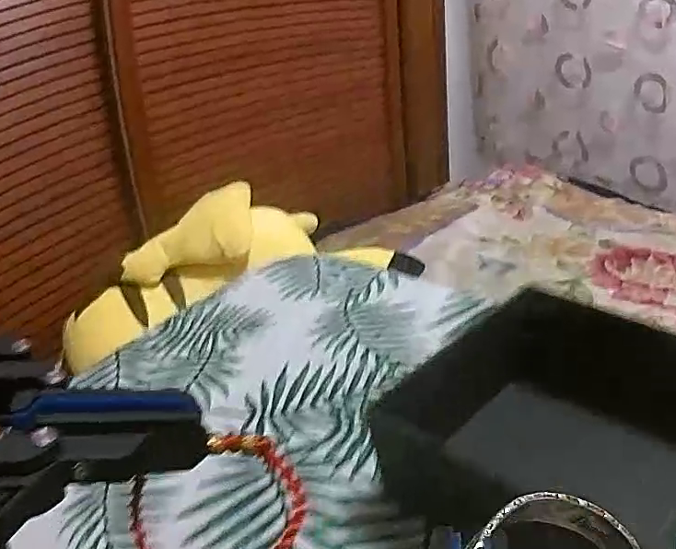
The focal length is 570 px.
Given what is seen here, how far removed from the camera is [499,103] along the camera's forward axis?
88.23 inches

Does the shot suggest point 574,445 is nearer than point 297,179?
Yes

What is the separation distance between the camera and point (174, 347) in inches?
16.83

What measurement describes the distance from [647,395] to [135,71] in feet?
3.127

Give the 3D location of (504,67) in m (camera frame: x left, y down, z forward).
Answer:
(-0.622, -0.873, 2.160)

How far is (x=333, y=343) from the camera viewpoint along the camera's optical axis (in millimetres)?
387

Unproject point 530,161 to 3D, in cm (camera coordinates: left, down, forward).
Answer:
(-76.2, -48.9, 223.1)

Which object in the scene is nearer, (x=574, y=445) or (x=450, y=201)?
(x=574, y=445)

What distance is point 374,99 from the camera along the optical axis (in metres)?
1.359

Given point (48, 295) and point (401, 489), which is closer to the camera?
point (401, 489)

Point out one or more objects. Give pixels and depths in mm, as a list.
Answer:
- silver cuff (562, 516): 132 mm

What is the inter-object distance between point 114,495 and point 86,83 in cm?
83.1

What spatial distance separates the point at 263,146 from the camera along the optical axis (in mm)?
1172

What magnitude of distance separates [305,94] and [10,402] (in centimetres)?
114.3

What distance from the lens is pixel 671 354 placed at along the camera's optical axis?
0.236 meters

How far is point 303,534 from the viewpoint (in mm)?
243

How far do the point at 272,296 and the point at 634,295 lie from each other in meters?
0.750

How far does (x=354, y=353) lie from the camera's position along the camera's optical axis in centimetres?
37.2
